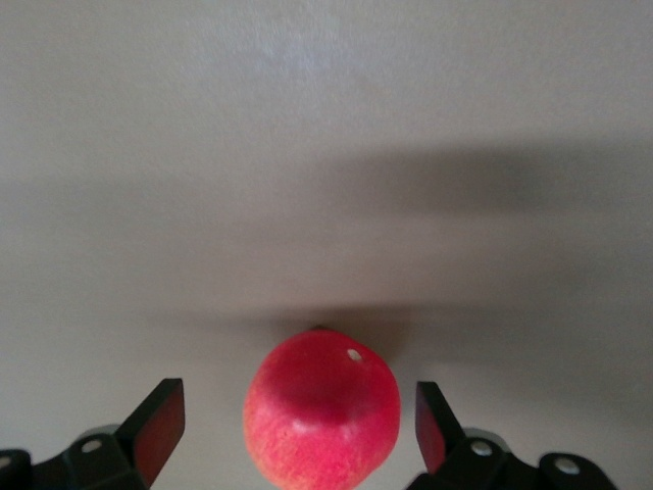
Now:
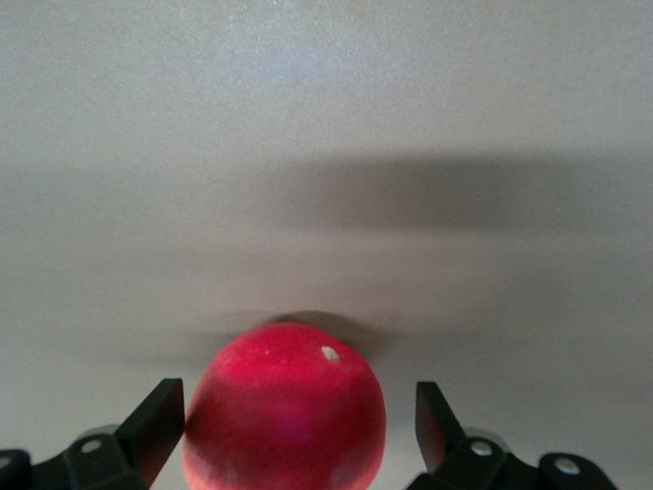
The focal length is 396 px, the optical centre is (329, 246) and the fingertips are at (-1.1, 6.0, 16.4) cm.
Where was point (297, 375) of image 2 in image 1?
[324, 380]
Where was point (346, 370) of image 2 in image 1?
[368, 368]
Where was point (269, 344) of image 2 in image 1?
[302, 352]
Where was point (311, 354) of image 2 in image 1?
[337, 358]
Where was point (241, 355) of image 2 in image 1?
[278, 363]
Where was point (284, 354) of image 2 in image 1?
[313, 361]
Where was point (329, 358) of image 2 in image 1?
[353, 359]
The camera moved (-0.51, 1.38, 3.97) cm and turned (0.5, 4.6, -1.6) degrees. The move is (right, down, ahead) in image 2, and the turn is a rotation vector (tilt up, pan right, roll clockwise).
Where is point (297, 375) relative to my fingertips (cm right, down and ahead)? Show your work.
Same point in image 1: (324, 380)
Lens distortion: small
With the camera's turn undone = (324, 380) rotated by (-0.5, -4.6, 1.6) degrees = (288, 384)
Parallax in x = 288 - 297 = -9 px, too small to triangulate
Depth by eye: about 14.1 cm
Right of the camera = (x - centre x) * depth / focal length = (297 - 329) * 14.1 / 396 = -1.1 cm
Down from the camera = (y - centre y) * depth / focal length = (375 - 246) * 14.1 / 396 = 4.6 cm
Offset = (right, down, depth) - fingertips = (-1.1, 4.6, 14.1) - (-1.1, 6.0, 16.4) = (0.0, -1.4, -2.3) cm
Is that point where the fingertips would close? maybe
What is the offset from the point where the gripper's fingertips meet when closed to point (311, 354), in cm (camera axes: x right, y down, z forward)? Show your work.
Same point in image 1: (337, 358)
Lens distortion: small
With the camera's turn undone = (337, 358) rotated by (-0.5, -4.6, 1.6) degrees = (302, 362)
Parallax in x = 302 - 311 = -9 px, too small to triangulate
Depth by eye: about 14.8 cm
Right of the camera = (x - centre x) * depth / focal length = (311 - 329) * 14.8 / 396 = -0.7 cm
Down from the camera = (y - centre y) * depth / focal length = (354 - 246) * 14.8 / 396 = 4.0 cm
Offset = (right, down, depth) - fingertips = (-0.7, 4.0, 14.8) - (-1.1, 6.0, 16.4) = (0.4, -2.0, -1.6) cm
Is that point where the fingertips would close? no
